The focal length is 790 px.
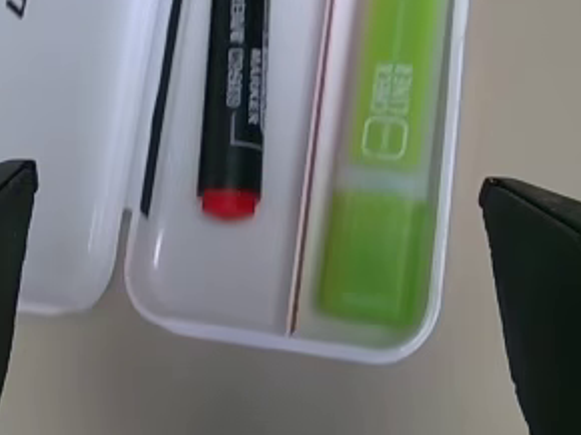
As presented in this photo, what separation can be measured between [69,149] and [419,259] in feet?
0.324

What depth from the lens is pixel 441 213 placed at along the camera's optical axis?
0.219 metres

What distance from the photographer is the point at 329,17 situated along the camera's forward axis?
0.233 m

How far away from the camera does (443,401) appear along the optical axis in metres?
0.216

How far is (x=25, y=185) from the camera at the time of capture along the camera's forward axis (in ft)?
0.367

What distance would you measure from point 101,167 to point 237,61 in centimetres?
5.0

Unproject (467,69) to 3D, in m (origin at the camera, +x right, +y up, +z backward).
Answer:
(0.051, 0.043, -0.232)

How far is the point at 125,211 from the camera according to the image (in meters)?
0.226

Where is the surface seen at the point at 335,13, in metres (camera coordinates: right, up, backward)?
(0.013, 0.061, -0.235)

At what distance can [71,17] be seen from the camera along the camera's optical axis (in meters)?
0.210

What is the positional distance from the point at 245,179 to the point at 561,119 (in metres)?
0.089

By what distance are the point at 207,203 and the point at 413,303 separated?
62 mm

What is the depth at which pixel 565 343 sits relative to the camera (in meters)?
0.098

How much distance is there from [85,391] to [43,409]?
14mm

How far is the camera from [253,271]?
225 millimetres

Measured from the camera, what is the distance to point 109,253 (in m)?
0.221

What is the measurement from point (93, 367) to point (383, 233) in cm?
9.1

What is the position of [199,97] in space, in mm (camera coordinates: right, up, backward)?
(-27, 36, -233)
